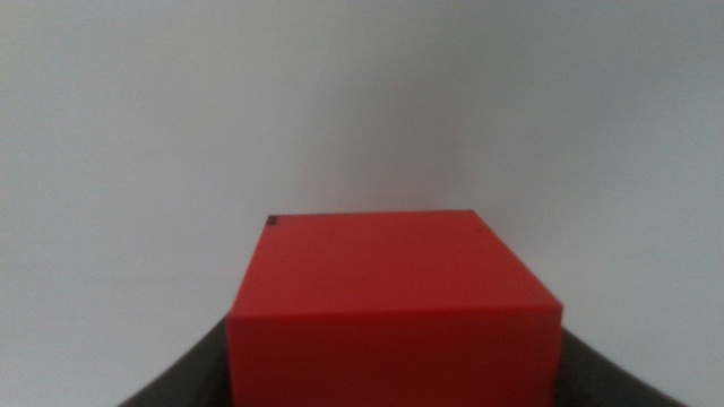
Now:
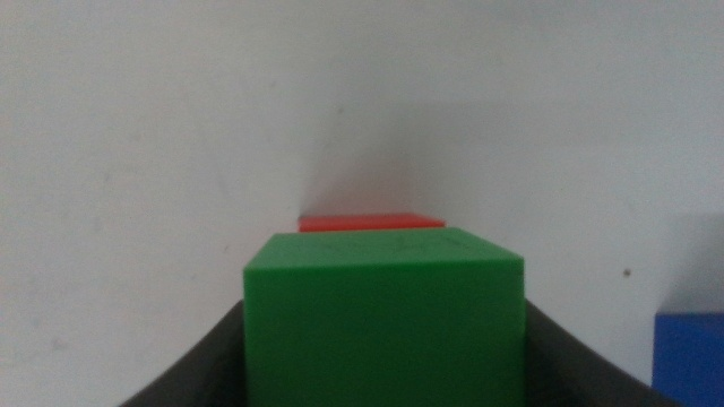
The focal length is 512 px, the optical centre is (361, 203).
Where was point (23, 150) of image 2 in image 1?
[646, 184]
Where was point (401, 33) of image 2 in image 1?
out of view
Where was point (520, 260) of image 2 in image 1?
moved
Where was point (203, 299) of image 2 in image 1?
out of view
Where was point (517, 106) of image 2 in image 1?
out of view
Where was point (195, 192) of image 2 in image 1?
out of view
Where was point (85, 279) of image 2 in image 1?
[702, 333]
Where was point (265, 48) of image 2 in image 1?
out of view
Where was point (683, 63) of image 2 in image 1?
out of view
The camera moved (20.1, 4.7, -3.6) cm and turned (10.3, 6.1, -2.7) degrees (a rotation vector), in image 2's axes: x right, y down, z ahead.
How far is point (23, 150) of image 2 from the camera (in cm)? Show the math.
In image 1: (646, 184)
Lens distortion: small
With the camera's turn undone = (646, 184) rotated by (-10.3, -6.1, 2.7) degrees = (579, 287)
Shift in x = 579 - 23 = 556 px
Pixels from centre = 579 - 361 = 218 px
Depth = (focal length × move right - pixels from centre × move ahead) / shift = (512 × 20.1 - 218 × (-3.6)) / 556 = (10291.2 - (-784.8)) / 556 = 11076 / 556 = 19.9 cm
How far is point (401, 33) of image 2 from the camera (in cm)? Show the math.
In image 1: out of view, so can't triangulate
Depth by eye ≈ 22.5 cm
